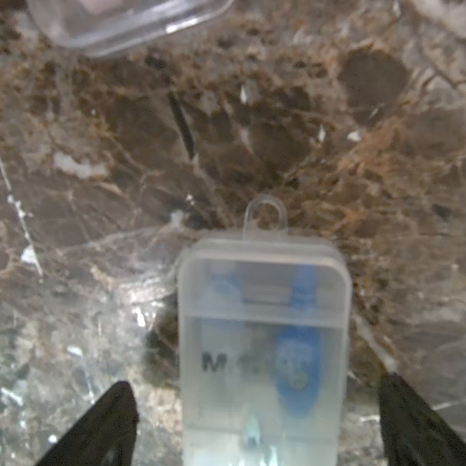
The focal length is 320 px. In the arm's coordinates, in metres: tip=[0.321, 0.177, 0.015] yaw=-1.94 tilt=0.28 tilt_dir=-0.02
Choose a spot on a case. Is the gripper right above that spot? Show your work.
Case: at (259, 463)
Spot straight below the gripper: (257, 396)
Error right in the image ≈ 0.001 m
Error up in the image ≈ -0.011 m
Image right, in the arm's axes = (cos(yaw), sin(yaw)) = (cos(-1.94), sin(-1.94)) = (-0.361, -0.933)
Image up, in the arm's axes = (-sin(yaw), cos(yaw)) = (0.933, -0.361)
Move = error right * image right + error up * image up = 0.001 * (-0.361, -0.933) + (-0.011) * (0.933, -0.361) = (-0.011, 0.003) m
Goal = tip + move = (0.321, 0.177) + (-0.011, 0.003) = (0.310, 0.180) m
Distance to move = sqrt((-0.011)^2 + 0.003^2) = 0.011 m
Lined up (within 0.02 m)? 0.011 < 0.02, so yes
